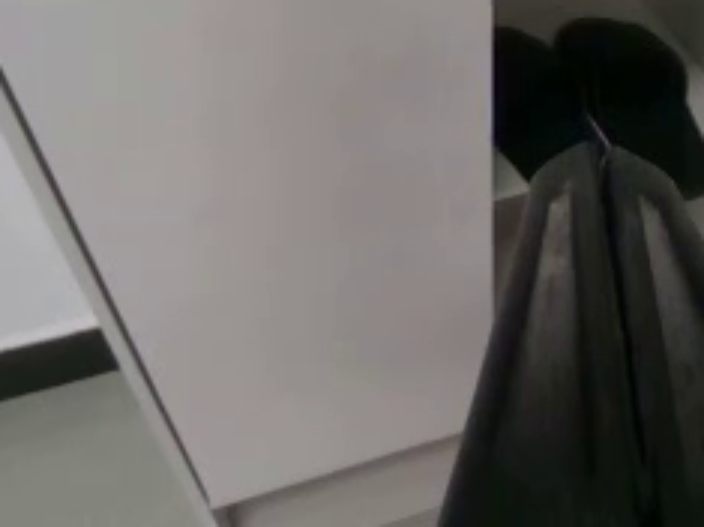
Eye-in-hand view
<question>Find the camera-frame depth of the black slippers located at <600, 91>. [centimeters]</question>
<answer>84.5 centimeters</answer>
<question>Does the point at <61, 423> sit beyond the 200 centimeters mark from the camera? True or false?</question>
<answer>false</answer>
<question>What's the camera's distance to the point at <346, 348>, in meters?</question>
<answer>0.793 meters</answer>
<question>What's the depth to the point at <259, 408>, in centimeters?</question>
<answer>81.9 centimeters</answer>
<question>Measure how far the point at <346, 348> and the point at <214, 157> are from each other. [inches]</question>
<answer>9.4 inches</answer>
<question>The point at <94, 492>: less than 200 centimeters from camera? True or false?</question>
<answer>true</answer>
